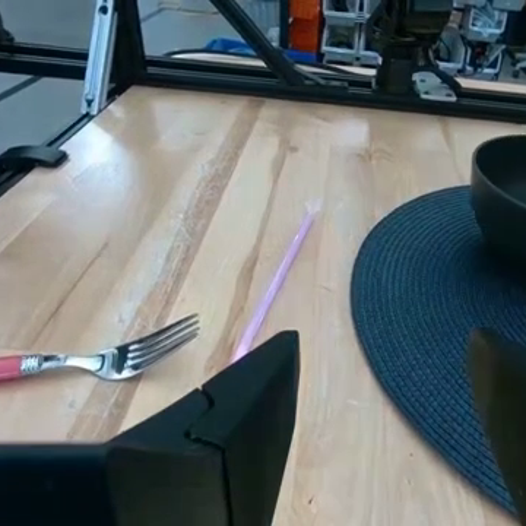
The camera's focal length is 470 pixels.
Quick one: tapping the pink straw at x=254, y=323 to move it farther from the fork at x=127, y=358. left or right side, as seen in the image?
left

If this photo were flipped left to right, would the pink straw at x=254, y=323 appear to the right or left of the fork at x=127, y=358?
left

